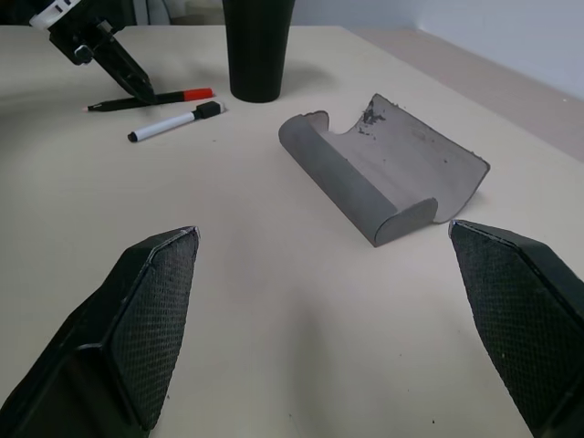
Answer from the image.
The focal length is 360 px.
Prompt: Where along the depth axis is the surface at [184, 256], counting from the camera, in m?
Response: Somewhere near 0.088 meters.

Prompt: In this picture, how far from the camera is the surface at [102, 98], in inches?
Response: The camera is 15.4 inches from the surface at [102, 98].

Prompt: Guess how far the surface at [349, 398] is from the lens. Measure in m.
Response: Somewhere near 0.176 meters.

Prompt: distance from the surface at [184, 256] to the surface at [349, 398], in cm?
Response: I'd say 13.0 centimeters.

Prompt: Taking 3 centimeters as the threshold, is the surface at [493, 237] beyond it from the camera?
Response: Yes

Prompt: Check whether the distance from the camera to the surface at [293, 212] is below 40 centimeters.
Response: Yes

